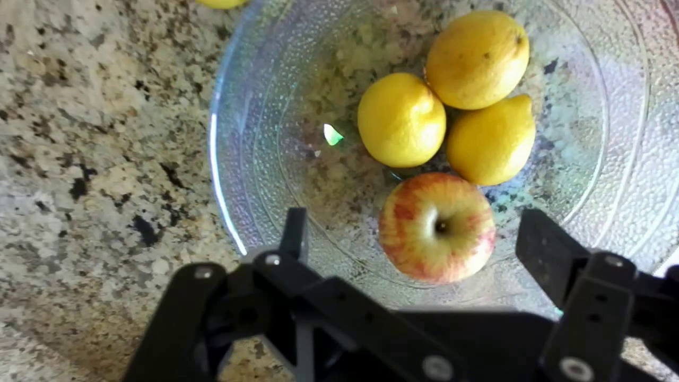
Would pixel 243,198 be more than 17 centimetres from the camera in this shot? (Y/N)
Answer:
Y.
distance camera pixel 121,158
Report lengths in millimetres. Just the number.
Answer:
333
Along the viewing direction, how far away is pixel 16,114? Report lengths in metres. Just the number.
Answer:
0.319
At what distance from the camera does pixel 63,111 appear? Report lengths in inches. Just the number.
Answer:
12.5
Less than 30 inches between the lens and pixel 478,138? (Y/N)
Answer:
Y.
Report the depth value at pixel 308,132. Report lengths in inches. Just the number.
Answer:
12.5
